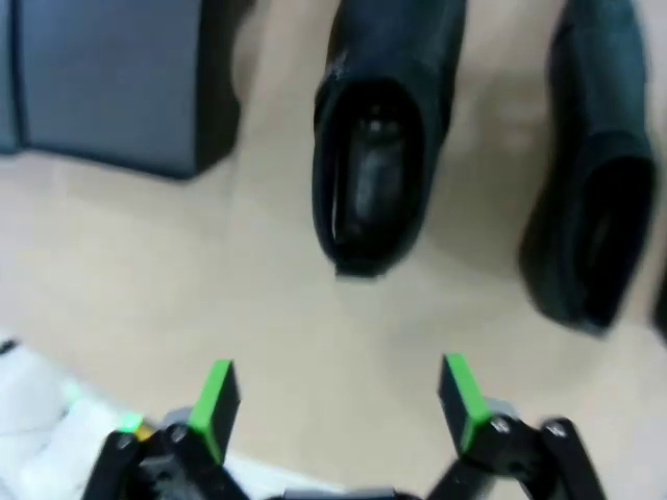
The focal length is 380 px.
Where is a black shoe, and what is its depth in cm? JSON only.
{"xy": [386, 94], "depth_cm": 17.9}
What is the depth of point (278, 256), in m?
0.319
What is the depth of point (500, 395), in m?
0.319
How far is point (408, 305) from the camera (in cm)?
30.9
